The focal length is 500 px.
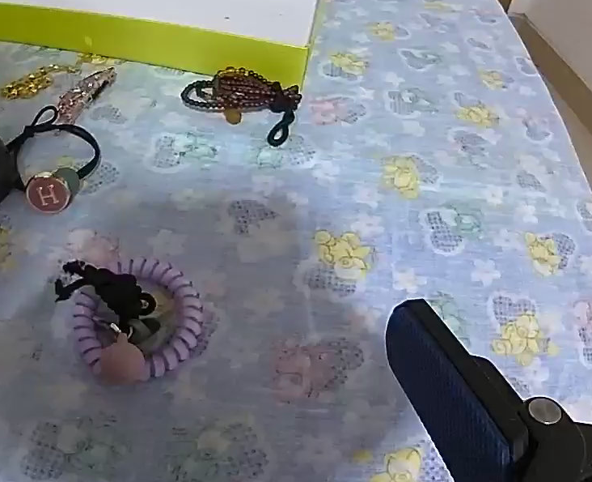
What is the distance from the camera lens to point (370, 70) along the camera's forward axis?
1.041ft

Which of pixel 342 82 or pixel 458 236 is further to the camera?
pixel 342 82

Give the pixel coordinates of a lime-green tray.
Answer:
(115, 30)

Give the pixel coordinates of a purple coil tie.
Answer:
(135, 326)

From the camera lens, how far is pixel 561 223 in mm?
261

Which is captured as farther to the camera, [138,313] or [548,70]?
[548,70]

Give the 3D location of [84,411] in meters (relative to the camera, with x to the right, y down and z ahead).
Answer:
(-0.072, 0.064, 0.161)

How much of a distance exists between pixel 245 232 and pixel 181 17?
0.192 m

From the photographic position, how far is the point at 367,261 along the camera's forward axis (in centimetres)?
22.5

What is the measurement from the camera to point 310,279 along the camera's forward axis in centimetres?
21.4

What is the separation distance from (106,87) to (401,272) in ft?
0.640

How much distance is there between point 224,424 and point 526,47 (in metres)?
1.600

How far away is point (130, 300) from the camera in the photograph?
0.175 meters

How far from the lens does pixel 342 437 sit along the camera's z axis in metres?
0.175

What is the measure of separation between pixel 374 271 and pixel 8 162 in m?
0.175

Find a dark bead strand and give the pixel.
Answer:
[248,95]

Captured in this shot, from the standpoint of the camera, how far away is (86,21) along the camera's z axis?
267 mm

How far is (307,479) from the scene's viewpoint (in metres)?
0.163

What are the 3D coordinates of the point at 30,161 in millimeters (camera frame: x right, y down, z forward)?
(-133, -38, 223)

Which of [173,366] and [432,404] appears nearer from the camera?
[432,404]
